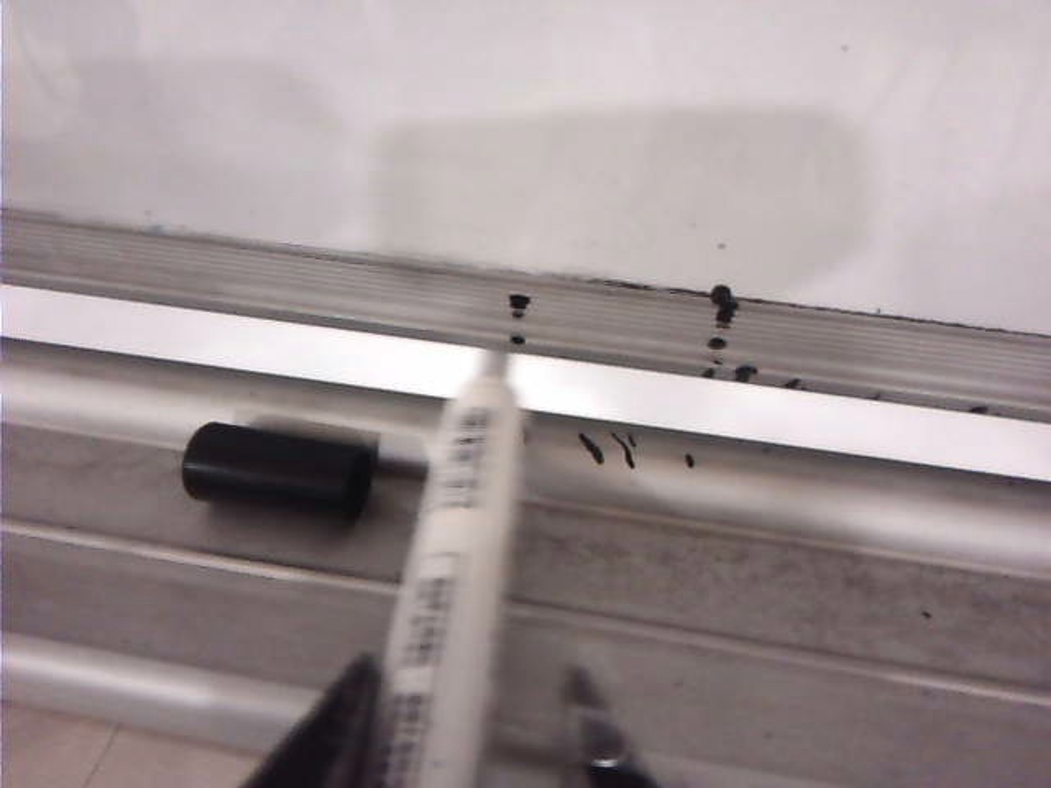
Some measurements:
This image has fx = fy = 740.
### To pick up the black cap seen at (276, 471), how wide is it across? Use mm.
15 millimeters.

### length the black cap seen at (276, 471) please
Use mm.
36 millimeters.

### How far is the black cap seen at (276, 471) from the whiteboard tray seen at (789, 542)? Use mm.
100 millimeters.

### Compute the depth of the whiteboard tray seen at (789, 542) in camera coordinates. Use mm.
144 millimeters.

